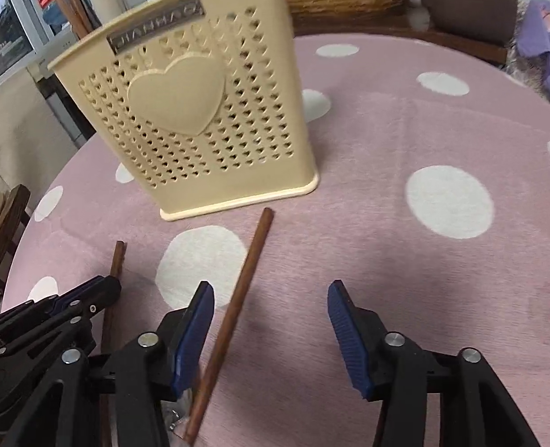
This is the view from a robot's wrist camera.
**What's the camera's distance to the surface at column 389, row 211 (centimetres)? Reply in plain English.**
The estimated depth of the surface at column 389, row 211 from the camera is 17.4 cm.

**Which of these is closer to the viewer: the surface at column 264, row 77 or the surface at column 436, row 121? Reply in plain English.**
Between the surface at column 264, row 77 and the surface at column 436, row 121, the one that comes first in depth is the surface at column 264, row 77.

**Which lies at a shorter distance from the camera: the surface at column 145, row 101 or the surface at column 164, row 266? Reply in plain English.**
In the comparison between the surface at column 145, row 101 and the surface at column 164, row 266, the closer to the camera is the surface at column 145, row 101.

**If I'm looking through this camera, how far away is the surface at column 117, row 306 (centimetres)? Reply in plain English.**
The camera sees the surface at column 117, row 306 at a depth of 17.6 cm.

